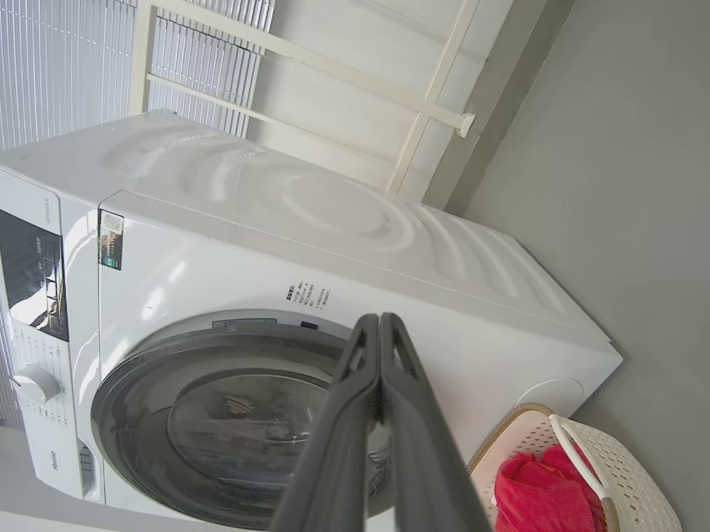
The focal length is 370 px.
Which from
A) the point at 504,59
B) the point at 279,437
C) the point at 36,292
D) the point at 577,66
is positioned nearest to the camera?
the point at 36,292

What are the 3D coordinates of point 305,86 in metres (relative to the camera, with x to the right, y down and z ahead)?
(-0.178, -0.630, 1.327)

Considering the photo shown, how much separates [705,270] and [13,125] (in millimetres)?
2004

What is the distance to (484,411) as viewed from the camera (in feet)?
1.737

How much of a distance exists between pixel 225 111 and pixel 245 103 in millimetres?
81

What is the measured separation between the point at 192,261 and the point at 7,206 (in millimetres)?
193

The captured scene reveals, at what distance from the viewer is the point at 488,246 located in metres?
0.757

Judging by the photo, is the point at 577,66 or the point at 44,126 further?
the point at 44,126

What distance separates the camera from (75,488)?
60.0 cm

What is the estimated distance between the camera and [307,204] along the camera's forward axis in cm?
59.1

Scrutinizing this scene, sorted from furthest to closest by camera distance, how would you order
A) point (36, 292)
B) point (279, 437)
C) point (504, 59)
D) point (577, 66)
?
point (504, 59), point (577, 66), point (279, 437), point (36, 292)

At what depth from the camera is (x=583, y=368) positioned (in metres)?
0.501

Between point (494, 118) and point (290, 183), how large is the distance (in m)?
0.784

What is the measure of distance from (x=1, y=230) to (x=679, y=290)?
2.760ft

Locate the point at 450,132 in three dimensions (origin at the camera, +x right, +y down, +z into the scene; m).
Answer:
(0.353, -0.498, 1.386)

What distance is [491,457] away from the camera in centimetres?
54.9

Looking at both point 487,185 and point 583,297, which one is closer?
point 583,297

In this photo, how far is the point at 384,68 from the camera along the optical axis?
4.252 feet

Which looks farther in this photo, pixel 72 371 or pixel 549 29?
pixel 549 29

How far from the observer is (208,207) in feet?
1.504

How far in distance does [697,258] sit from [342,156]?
1.164 m

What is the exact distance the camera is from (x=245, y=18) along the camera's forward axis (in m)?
1.214

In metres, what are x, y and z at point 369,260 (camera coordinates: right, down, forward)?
(0.017, -0.008, 0.484)
